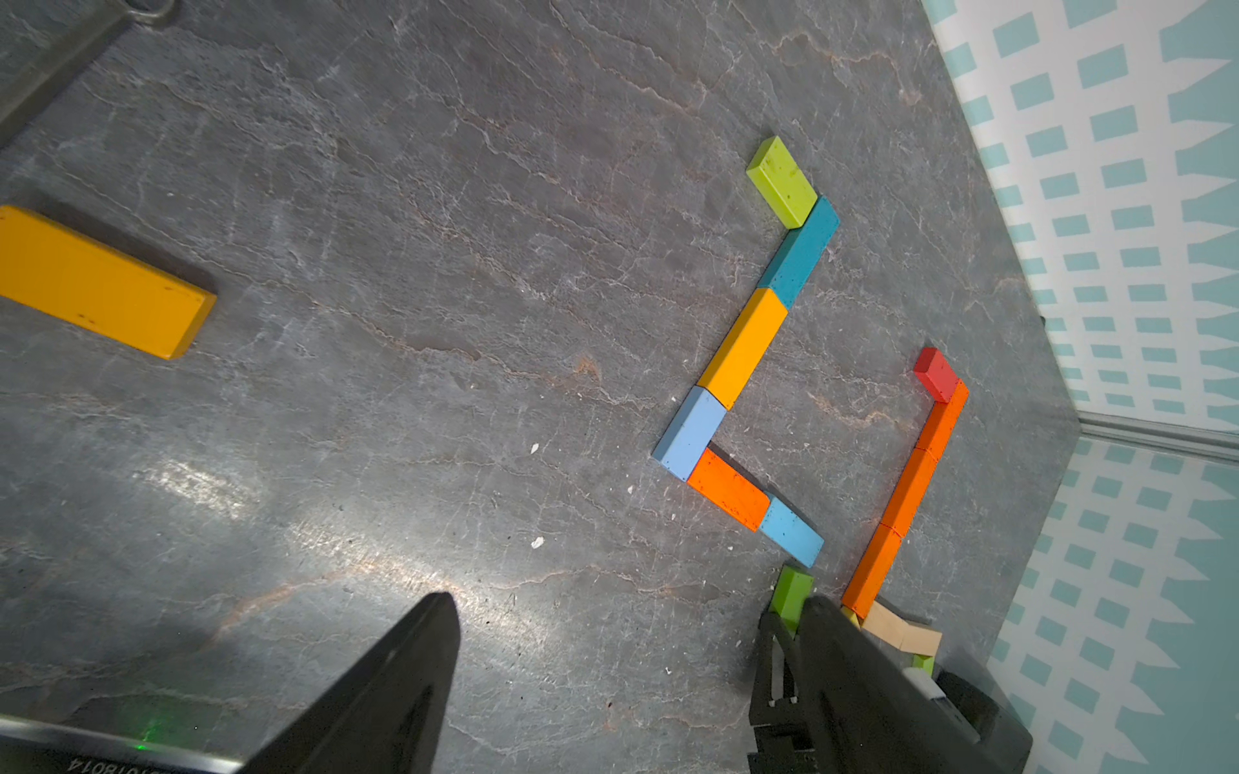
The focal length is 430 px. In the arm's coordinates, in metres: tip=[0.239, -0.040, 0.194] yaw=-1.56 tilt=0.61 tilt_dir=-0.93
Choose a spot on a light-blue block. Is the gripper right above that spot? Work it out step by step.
Light-blue block: pixel (699, 417)
Going straight down, the gripper lands at: (471, 431)
Error right in the picture ≈ 0.155 m
Error up in the picture ≈ -0.006 m, after correcting for the viewing angle (in raw pixels, the point is above the landing spot)
Picture right, in the arm's axes = (cos(yaw), sin(yaw)) = (cos(-1.56), sin(-1.56)) = (0.011, -1.000)
Picture up, in the arm's axes = (-sin(yaw), cos(yaw)) = (1.000, 0.011)
Move = error right × picture right + error up × picture up = 0.155 × (0.011, -1.000) + (-0.006) × (1.000, 0.011) = (-0.004, -0.155) m
Target = tip + move = (0.239, -0.040) + (-0.004, -0.155) = (0.235, -0.195) m
Length of the move = √((-0.004)² + (-0.155)²) = 0.155 m
Lined up (within 0.02 m)? 0.155 ≥ 0.02, so no
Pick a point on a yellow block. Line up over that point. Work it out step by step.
Yellow block: pixel (742, 350)
Going straight down, the gripper lands at: (471, 431)
Error right in the picture ≈ 0.194 m
Error up in the picture ≈ 0.039 m
Picture right, in the arm's axes = (cos(yaw), sin(yaw)) = (cos(-1.56), sin(-1.56)) = (0.011, -1.000)
Picture up, in the arm's axes = (-sin(yaw), cos(yaw)) = (1.000, 0.011)
Move = error right × picture right + error up × picture up = 0.194 × (0.011, -1.000) + 0.039 × (1.000, 0.011) = (0.041, -0.194) m
Target = tip + move = (0.239, -0.040) + (0.041, -0.194) = (0.280, -0.234) m
Length of the move = √(0.041² + (-0.194)²) = 0.198 m
Lined up before the move (within 0.02 m)? 0.198 ≥ 0.02, so no
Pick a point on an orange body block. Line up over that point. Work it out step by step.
Orange body block: pixel (729, 490)
Going straight down, the gripper lands at: (471, 431)
Error right in the picture ≈ 0.187 m
Error up in the picture ≈ -0.064 m
Picture right, in the arm's axes = (cos(yaw), sin(yaw)) = (cos(-1.56), sin(-1.56)) = (0.011, -1.000)
Picture up, in the arm's axes = (-sin(yaw), cos(yaw)) = (1.000, 0.011)
Move = error right × picture right + error up × picture up = 0.187 × (0.011, -1.000) + (-0.064) × (1.000, 0.011) = (-0.062, -0.188) m
Target = tip + move = (0.239, -0.040) + (-0.062, -0.188) = (0.177, -0.228) m
Length of the move = √((-0.062)² + (-0.188)²) = 0.198 m
Lined up before the move (within 0.02 m)? 0.198 ≥ 0.02, so no
